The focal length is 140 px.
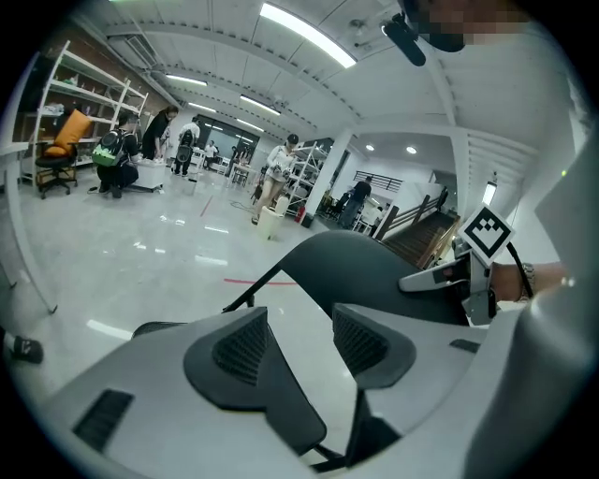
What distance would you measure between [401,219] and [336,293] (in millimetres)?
4638

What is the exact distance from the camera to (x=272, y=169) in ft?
6.640

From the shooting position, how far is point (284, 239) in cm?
217.0

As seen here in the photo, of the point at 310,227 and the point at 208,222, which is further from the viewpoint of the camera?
the point at 310,227

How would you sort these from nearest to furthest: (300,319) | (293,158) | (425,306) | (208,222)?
(425,306)
(300,319)
(208,222)
(293,158)

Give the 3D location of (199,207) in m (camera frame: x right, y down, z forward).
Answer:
(-1.536, -0.450, 1.827)

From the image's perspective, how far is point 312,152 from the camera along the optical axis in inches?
119.12

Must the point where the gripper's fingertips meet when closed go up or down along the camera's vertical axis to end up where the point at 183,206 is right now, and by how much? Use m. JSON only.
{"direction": "up", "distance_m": 0.488}

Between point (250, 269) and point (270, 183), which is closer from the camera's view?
point (250, 269)

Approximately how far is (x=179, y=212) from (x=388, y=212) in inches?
179.27

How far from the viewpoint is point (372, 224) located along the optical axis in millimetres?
3813

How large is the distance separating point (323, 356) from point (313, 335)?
16.4cm

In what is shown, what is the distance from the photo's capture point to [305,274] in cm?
31.6

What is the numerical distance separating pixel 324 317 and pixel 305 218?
2614 mm

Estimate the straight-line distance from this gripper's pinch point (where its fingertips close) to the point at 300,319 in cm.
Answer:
101.6

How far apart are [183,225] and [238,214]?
1.033m

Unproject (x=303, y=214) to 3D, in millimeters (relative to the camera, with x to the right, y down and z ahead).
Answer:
(35, -560, 3473)

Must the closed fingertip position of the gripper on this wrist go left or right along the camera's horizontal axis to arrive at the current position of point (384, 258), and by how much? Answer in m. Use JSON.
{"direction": "right", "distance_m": 0.148}

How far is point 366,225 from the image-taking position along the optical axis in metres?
3.795

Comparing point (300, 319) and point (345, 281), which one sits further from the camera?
point (300, 319)

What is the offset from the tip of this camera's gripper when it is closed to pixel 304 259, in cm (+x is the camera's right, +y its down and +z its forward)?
(-0.2, 0.0, 22.3)

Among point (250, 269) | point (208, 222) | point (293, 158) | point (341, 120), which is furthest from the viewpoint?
point (341, 120)

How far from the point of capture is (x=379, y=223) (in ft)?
12.984

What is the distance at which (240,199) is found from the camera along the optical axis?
3.110 m

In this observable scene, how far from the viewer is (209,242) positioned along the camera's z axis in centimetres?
125.6

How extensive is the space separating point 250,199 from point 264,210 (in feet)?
6.737

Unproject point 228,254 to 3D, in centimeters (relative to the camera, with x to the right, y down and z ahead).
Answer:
(-69.7, 16.9, 124.8)
